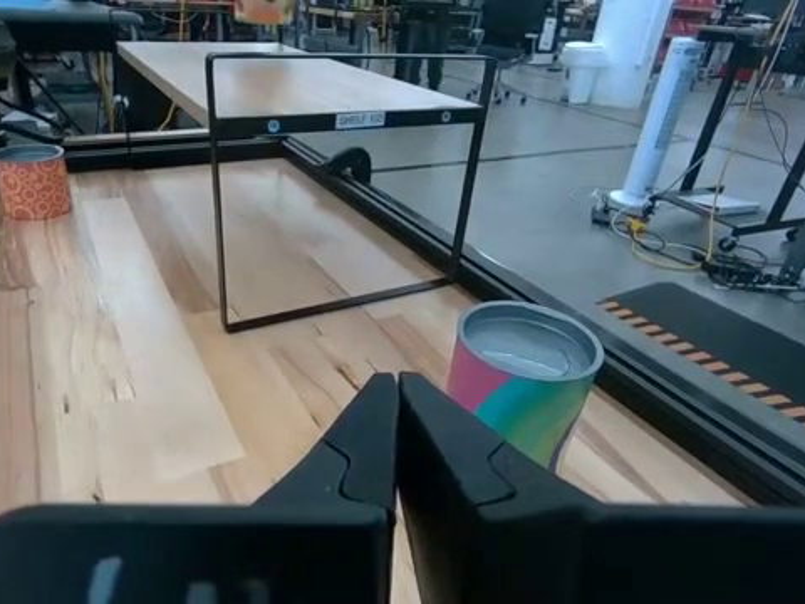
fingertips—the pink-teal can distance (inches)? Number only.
5.1

